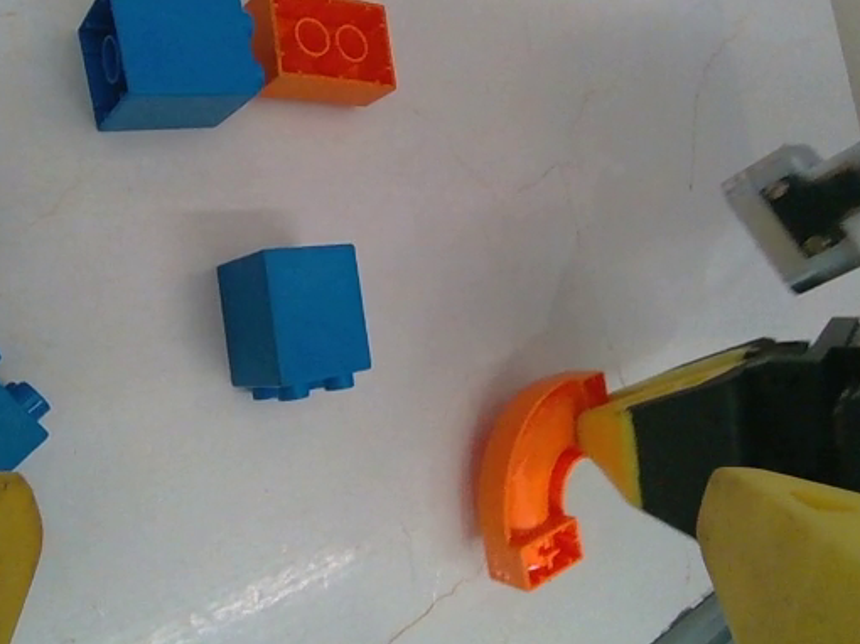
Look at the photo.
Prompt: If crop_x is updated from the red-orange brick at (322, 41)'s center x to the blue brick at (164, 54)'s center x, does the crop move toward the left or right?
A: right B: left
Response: B: left

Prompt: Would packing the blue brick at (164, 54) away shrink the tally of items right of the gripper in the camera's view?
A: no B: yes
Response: A: no

